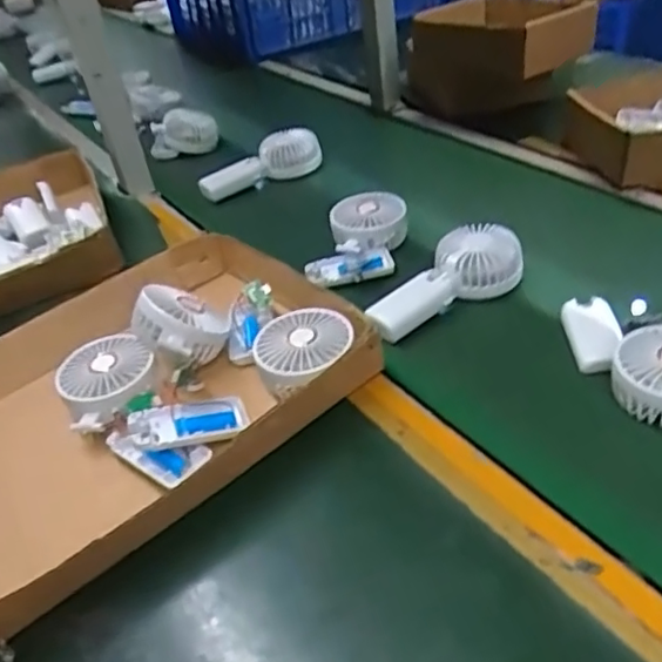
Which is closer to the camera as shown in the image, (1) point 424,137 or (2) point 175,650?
(2) point 175,650

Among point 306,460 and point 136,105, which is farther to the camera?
point 136,105

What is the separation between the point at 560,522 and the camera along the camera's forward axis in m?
0.46

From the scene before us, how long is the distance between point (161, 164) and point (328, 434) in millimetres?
771

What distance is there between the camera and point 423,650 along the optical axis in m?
0.41

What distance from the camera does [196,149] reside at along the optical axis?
114.3cm

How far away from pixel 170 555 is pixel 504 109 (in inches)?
33.97

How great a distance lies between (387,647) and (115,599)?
7.56 inches

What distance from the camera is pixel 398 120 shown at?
1178 mm

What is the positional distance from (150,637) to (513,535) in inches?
9.84

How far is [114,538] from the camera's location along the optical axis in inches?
18.40

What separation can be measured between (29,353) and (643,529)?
0.61 metres

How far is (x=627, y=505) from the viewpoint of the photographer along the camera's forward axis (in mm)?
544

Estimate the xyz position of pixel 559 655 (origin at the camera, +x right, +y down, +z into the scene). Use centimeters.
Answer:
(13.2, 18.8, 38.9)

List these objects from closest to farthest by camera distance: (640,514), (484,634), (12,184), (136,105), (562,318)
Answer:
1. (484,634)
2. (640,514)
3. (562,318)
4. (12,184)
5. (136,105)

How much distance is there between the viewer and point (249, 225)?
1.07 meters

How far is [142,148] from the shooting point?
3.943 feet

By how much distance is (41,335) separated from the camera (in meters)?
0.72

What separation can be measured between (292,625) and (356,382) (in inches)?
8.22

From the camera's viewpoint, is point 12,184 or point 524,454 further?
point 12,184

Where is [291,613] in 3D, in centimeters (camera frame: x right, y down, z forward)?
(-2.6, 18.6, 44.6)

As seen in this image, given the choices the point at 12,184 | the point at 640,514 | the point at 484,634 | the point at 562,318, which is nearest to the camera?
the point at 484,634

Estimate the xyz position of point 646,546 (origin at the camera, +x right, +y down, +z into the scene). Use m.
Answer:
(0.247, 0.169, 0.531)
